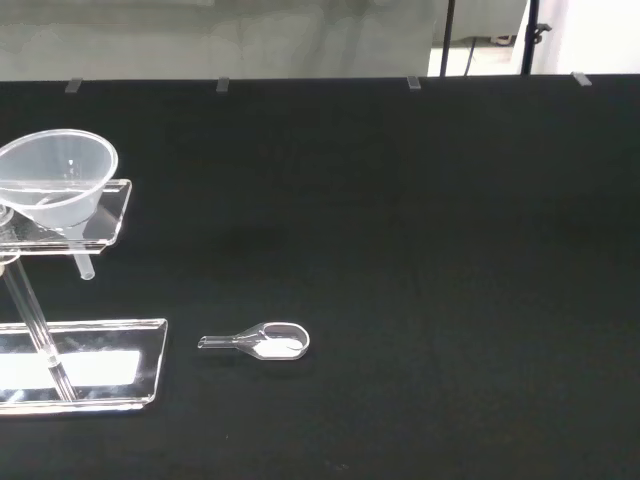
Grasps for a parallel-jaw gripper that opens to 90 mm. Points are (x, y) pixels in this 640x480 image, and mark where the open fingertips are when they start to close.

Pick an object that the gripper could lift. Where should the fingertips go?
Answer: [[272, 362], [278, 315]]

